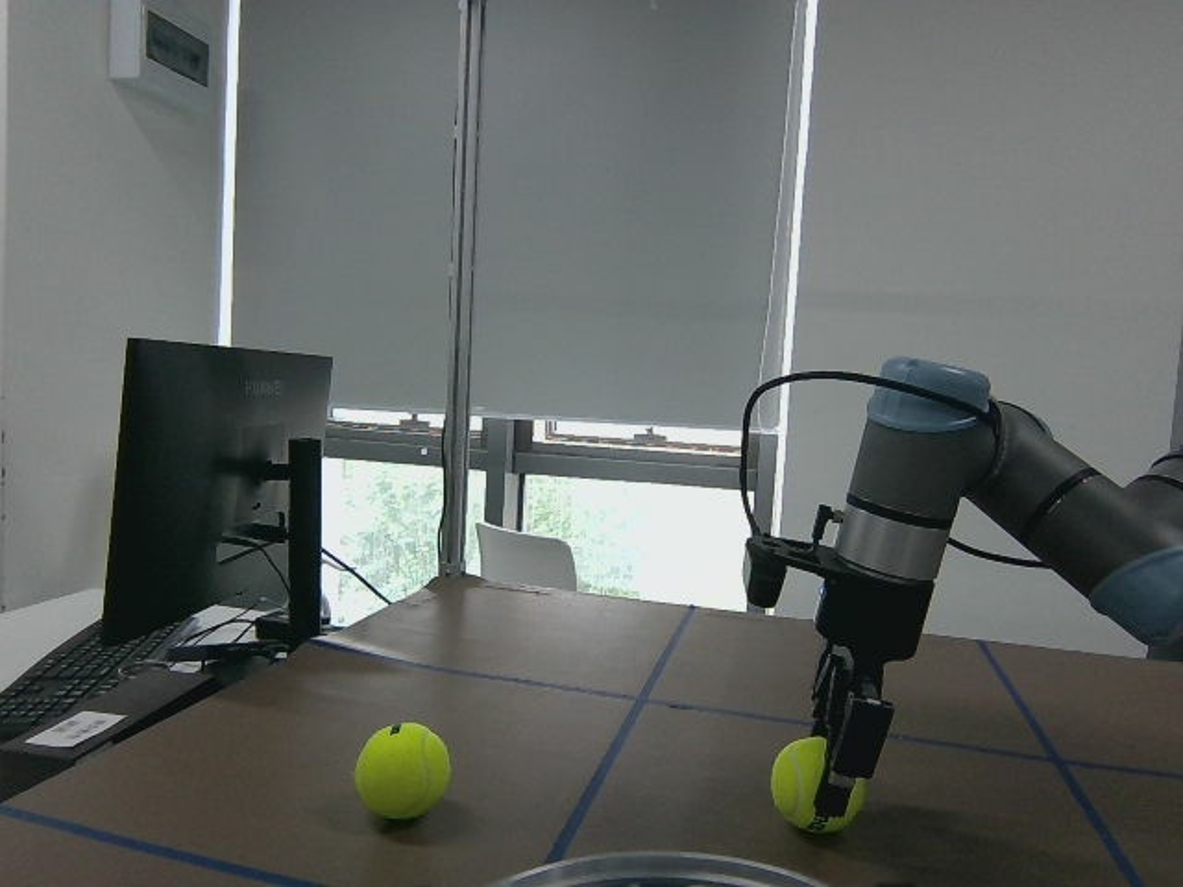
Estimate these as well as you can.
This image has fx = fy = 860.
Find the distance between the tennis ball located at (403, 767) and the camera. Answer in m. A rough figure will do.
0.62 metres
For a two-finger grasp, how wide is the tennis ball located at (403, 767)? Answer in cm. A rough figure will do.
7 centimetres
